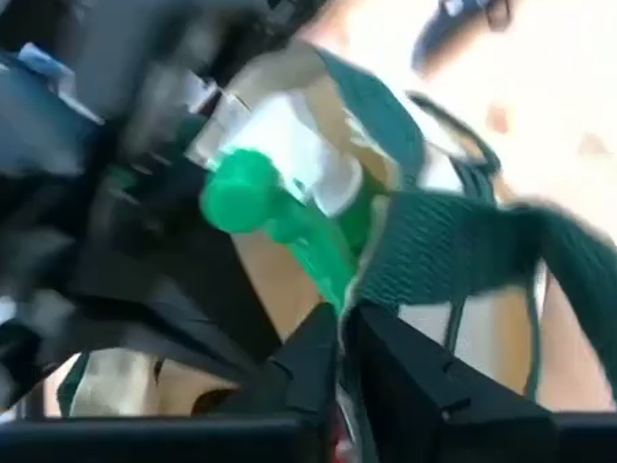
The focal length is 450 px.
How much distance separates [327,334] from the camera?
3.34 inches

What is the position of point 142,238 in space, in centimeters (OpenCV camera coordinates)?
(-4.9, 0.2, 12.9)

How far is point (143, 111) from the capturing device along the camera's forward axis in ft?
0.40

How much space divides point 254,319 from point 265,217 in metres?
0.06

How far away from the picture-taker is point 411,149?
11.7 cm

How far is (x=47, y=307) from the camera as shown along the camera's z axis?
13.8 centimetres

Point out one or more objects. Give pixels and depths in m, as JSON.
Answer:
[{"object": "green strap", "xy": [476, 242], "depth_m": 0.109}, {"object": "green-capped white bottle", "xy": [267, 194], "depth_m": 0.094}]

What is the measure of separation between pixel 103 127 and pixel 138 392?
0.361ft

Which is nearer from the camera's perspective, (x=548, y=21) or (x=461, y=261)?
(x=461, y=261)

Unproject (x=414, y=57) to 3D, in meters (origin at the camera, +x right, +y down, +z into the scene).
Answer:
(0.074, -0.122, 0.315)

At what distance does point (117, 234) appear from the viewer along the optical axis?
0.408ft

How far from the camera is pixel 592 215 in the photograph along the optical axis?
0.22 meters

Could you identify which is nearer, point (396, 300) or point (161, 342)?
point (396, 300)

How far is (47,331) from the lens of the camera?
0.14 meters

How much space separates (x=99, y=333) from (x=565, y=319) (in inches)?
7.74

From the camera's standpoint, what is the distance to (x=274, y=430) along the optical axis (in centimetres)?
3.5

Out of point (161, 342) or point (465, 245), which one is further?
point (161, 342)

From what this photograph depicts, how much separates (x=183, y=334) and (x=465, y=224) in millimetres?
92
